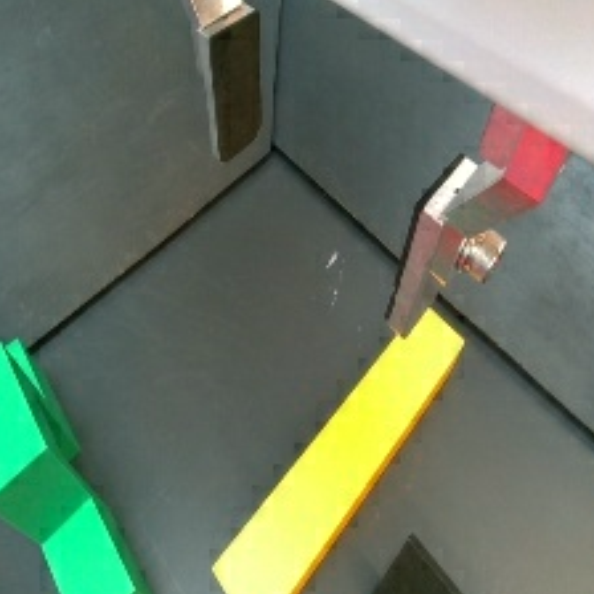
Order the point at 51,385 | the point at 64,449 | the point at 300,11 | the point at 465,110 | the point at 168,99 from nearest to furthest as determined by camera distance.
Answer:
the point at 64,449 < the point at 51,385 < the point at 465,110 < the point at 168,99 < the point at 300,11

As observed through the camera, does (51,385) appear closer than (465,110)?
Yes

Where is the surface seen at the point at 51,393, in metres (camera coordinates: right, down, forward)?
(-0.179, 0.053, 0.296)

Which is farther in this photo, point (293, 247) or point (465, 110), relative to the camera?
point (293, 247)

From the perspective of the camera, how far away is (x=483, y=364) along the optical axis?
1.093ft

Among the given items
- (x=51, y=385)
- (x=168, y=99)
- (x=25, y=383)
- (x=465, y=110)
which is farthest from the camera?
(x=168, y=99)

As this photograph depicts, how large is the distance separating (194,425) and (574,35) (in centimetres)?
28.9

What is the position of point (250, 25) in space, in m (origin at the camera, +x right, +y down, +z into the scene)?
(-0.015, -0.065, 0.132)

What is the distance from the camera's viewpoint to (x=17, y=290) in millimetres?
315

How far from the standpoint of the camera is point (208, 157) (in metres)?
0.40

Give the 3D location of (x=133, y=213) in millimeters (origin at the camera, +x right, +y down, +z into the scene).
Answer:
(-144, -55, 362)

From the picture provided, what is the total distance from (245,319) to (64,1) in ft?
0.79

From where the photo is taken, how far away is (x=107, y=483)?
28.3 cm

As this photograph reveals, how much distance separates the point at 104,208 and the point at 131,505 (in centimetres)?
18.5

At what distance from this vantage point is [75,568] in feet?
0.71

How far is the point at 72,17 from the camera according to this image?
0.33 metres

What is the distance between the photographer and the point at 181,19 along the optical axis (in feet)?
1.23

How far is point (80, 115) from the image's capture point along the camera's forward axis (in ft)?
1.10

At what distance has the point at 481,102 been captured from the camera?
32.8 centimetres

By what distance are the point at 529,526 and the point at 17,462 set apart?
0.995 ft

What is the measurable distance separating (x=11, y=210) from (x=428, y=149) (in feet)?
1.11

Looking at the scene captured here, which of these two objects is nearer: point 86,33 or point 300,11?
point 86,33

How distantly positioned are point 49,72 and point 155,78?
0.08m
